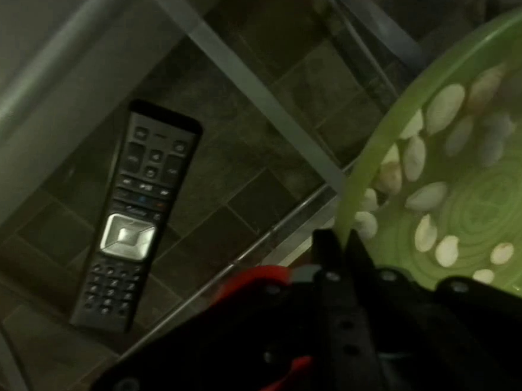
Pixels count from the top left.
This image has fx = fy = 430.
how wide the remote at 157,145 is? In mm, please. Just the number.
45
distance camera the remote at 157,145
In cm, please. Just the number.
29.4
